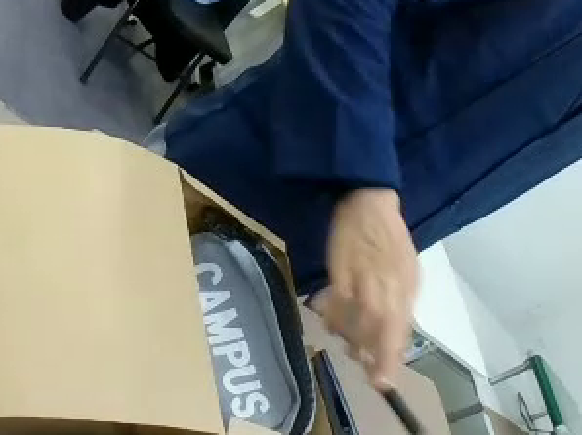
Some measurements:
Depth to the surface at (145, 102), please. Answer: 2481 millimetres, roughly.
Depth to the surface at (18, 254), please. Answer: 427 millimetres, roughly.
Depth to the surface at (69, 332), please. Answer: 417 millimetres, roughly.
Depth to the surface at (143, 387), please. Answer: 431 millimetres, roughly.
